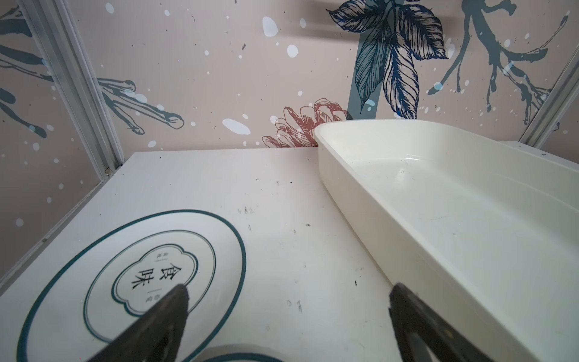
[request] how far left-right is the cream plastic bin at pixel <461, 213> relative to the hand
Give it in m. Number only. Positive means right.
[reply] +0.287
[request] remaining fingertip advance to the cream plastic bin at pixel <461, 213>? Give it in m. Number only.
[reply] 0.208
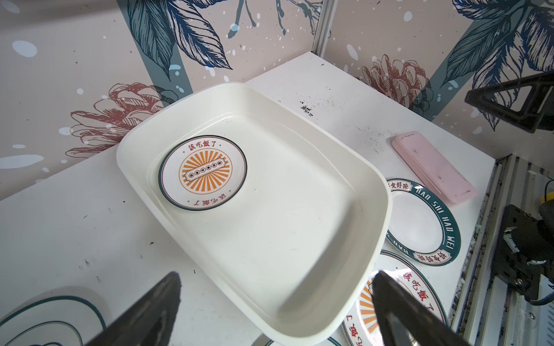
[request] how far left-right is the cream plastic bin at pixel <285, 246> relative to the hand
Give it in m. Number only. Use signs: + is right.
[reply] +0.022
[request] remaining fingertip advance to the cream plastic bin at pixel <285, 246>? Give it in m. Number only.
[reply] 0.206
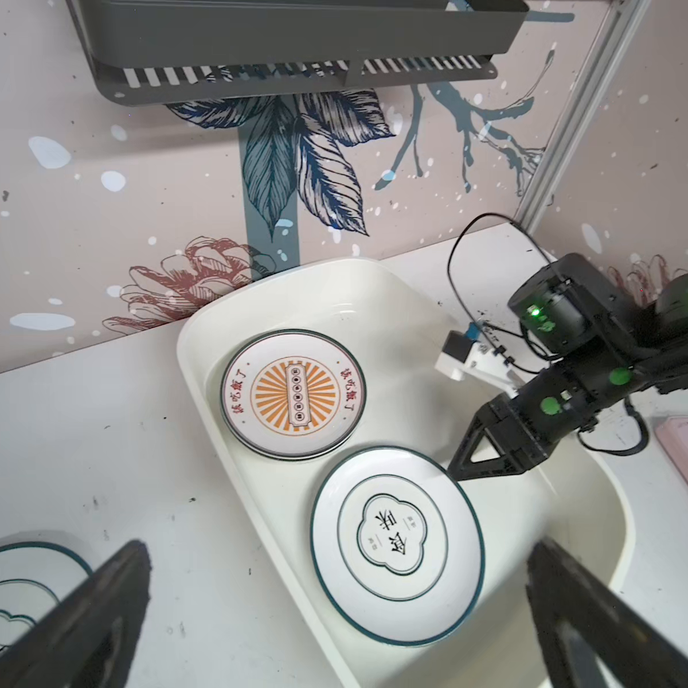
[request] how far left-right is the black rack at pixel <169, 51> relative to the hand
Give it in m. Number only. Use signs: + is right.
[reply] -0.110
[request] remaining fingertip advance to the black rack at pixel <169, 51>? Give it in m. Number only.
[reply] 0.256
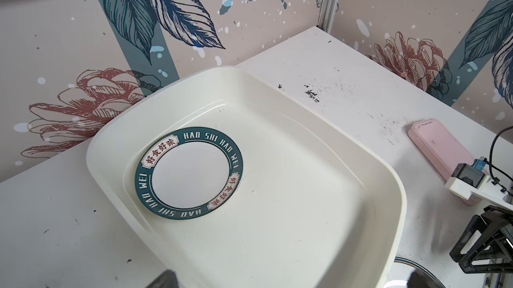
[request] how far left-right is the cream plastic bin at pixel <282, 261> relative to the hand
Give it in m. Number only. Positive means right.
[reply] -0.011
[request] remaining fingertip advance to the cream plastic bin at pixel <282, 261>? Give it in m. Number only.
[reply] 0.198
